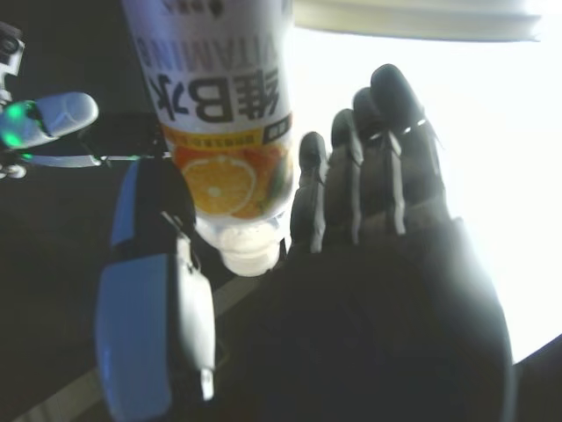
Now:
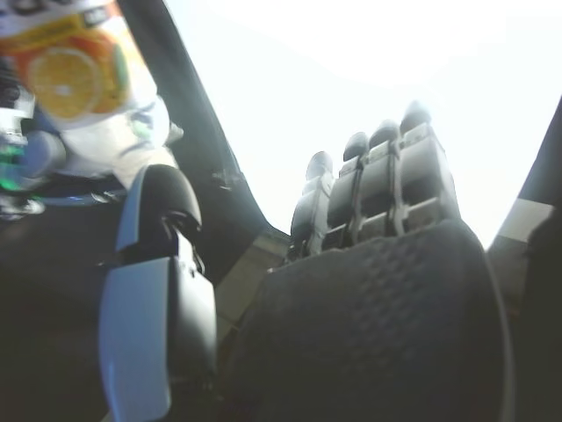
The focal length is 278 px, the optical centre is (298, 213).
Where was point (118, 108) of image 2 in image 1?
[257, 217]
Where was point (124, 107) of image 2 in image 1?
[261, 216]
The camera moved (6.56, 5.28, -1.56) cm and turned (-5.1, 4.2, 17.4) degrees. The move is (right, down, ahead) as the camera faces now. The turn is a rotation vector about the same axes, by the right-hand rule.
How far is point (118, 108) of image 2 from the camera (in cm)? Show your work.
Match in image 1: (257, 217)
Lens distortion: too large to triangulate
Estimated depth ≈ 14.1 cm
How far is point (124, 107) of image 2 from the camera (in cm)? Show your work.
Match in image 1: (261, 216)
Lens distortion: too large to triangulate
Estimated depth ≈ 14.3 cm
